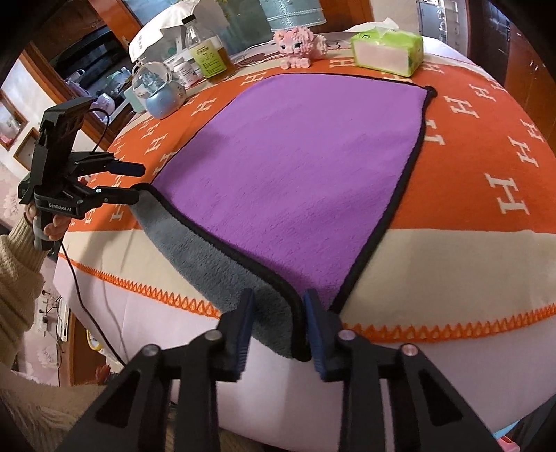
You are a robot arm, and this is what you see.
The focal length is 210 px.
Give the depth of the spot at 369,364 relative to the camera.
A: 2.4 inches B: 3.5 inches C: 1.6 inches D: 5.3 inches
A
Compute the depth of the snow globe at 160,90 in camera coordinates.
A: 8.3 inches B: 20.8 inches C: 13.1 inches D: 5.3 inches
C
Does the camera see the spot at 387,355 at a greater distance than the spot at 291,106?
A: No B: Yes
A
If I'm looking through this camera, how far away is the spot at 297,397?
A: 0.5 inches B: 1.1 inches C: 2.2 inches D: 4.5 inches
D
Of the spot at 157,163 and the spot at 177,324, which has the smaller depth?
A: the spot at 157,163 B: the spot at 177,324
B
